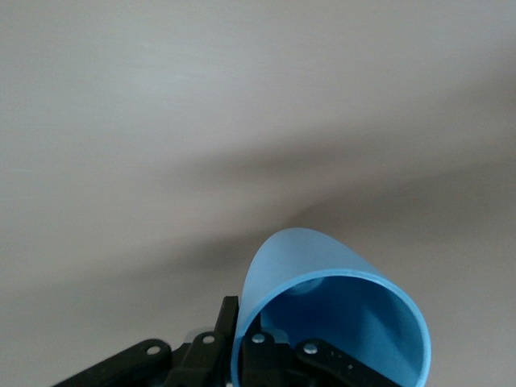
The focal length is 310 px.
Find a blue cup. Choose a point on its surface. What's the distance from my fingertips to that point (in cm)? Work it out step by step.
Where the fingertips would meet: pixel (240, 315), depth: about 16.4 cm
Blue cup: pixel (310, 288), depth: about 24.4 cm
Ahead = object depth - fingertip depth = 24.4 - 16.4 = 8.0 cm
Right of the fingertips: about 5.0 cm
Down from the fingertips: about 0.9 cm
Straight-line distance = sqrt(ahead^2 + right^2 + down^2) = sqrt(8.0^2 + 5.0^2 + 0.9^2) = 9.5 cm
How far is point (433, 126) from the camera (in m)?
0.272
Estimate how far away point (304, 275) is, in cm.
13.3
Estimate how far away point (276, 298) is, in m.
0.241
